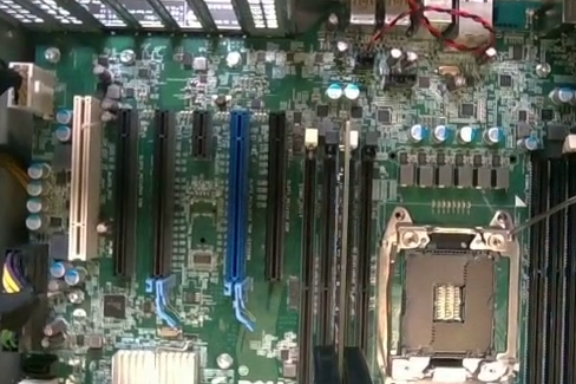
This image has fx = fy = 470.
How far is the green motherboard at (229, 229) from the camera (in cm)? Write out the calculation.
Real span ≈ 27.6 cm
Edges: (50, 243), (553, 204)
Span in the image = √((553 − 50)² + (243 − 204)²) = 505 px
Depth = focal length × real span / span in the image = 470 × 27.6 / 505 = 25.7 cm
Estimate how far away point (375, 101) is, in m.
0.26
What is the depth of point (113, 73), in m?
0.26
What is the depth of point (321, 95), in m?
0.26
